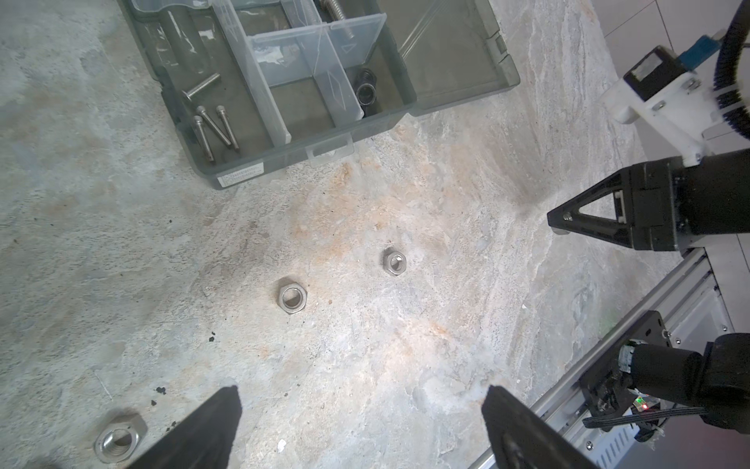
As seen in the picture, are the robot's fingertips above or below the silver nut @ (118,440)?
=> above
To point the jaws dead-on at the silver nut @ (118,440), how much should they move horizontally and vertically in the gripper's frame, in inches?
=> 6.8 inches to the left, 4.3 inches down
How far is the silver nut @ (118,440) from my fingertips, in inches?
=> about 8.2 inches
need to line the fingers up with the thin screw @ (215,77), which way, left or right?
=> left
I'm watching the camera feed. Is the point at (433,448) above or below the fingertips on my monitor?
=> below
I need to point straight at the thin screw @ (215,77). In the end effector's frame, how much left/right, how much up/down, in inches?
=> 5.0 inches to the left, 4.3 inches up
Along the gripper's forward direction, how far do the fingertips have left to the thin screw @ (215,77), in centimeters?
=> about 20.8 centimeters
